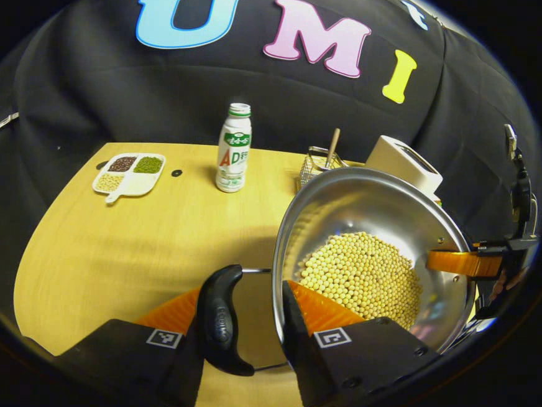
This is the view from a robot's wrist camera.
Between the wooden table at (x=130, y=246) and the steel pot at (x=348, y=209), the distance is 34 centimeters.
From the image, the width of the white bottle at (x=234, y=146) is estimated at 6 centimeters.
